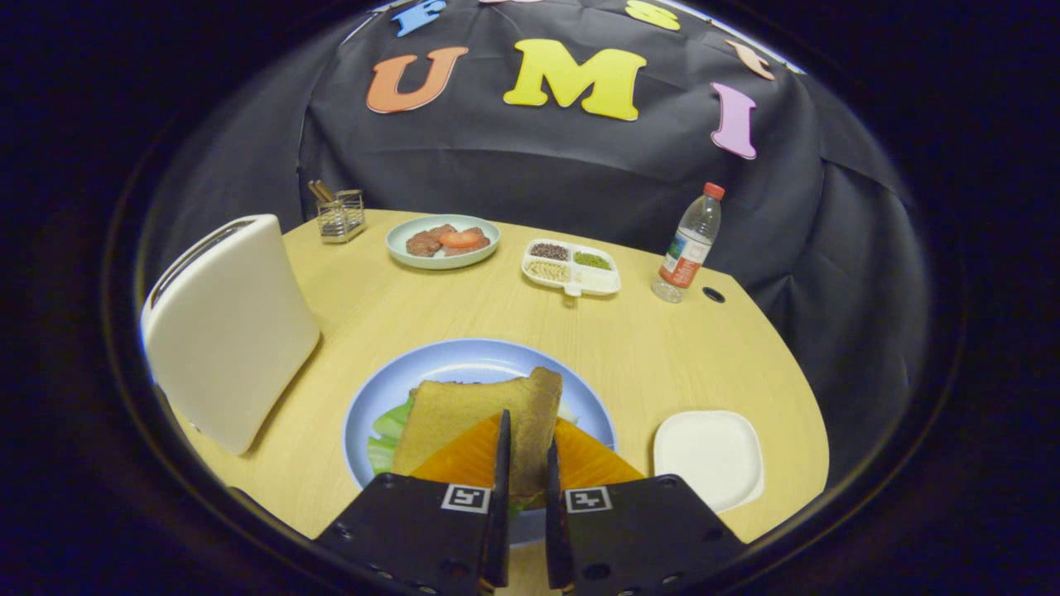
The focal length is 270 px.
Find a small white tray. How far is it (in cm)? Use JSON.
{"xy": [598, 282], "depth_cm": 41.5}
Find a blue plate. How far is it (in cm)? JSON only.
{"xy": [469, 361], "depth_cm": 23.3}
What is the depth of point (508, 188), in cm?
64.0
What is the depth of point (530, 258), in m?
0.44
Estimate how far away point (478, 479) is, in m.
0.08
